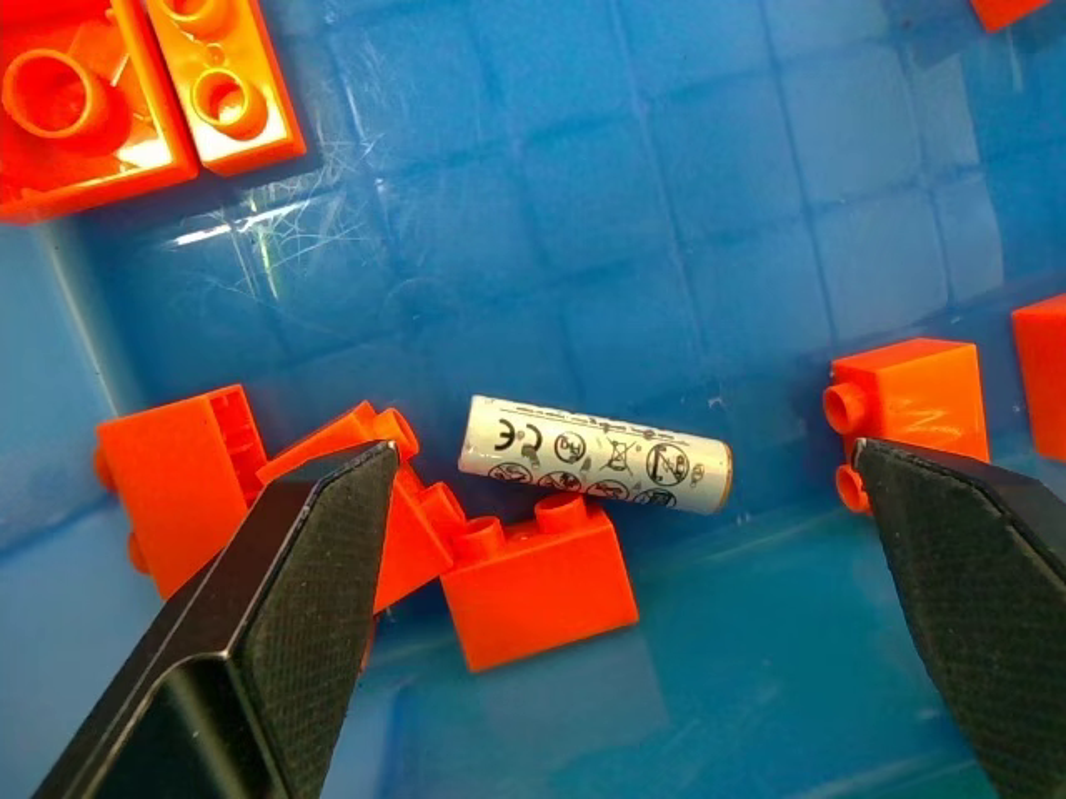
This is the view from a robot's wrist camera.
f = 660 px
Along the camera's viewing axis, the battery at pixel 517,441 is 13.0 cm out.
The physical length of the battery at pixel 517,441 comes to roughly 5.6 cm.
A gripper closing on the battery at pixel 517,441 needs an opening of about 1.6 cm.
